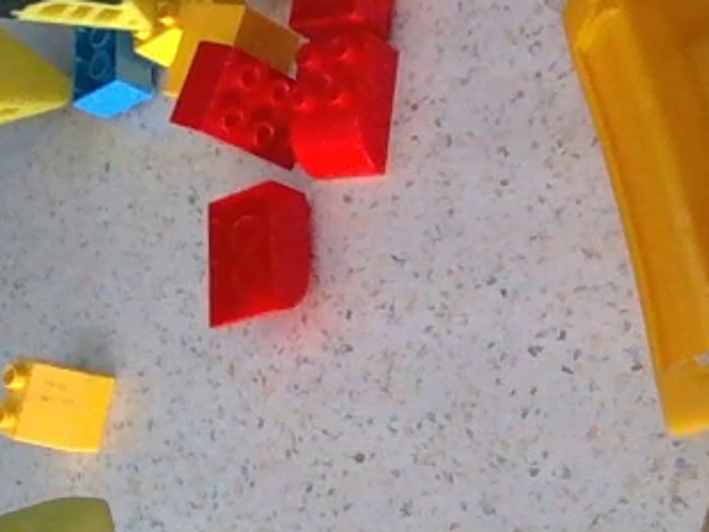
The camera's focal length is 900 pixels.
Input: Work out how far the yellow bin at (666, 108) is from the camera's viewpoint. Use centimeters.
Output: 21.5 cm.
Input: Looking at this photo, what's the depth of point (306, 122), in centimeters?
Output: 31.6 cm.
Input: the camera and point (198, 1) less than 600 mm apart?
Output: Yes.
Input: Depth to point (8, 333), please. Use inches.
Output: 17.2 in.
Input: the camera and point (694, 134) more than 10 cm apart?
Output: Yes.
